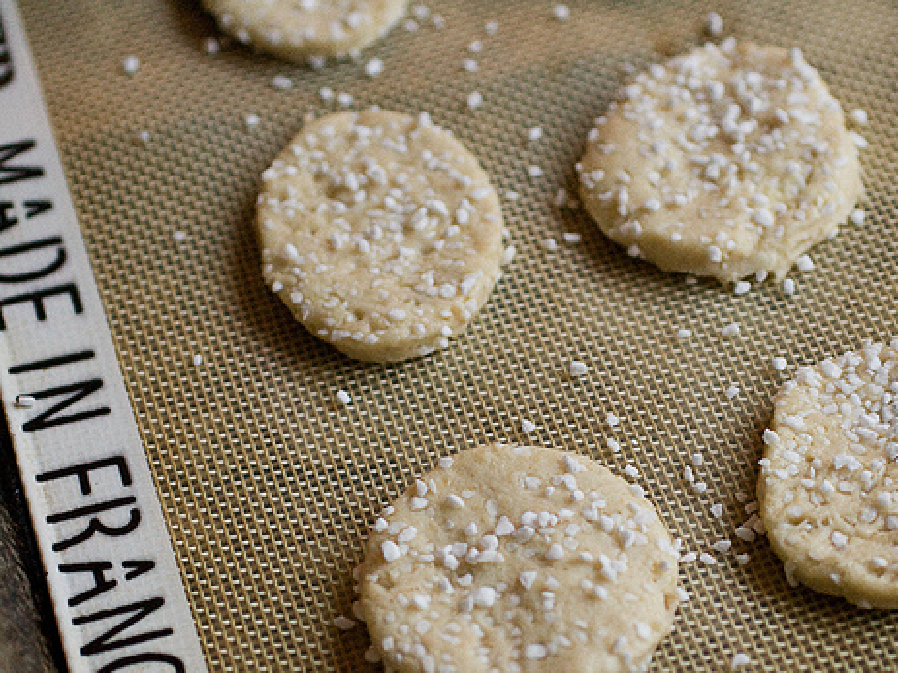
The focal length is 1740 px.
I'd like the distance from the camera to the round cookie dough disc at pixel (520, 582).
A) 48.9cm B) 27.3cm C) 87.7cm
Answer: B
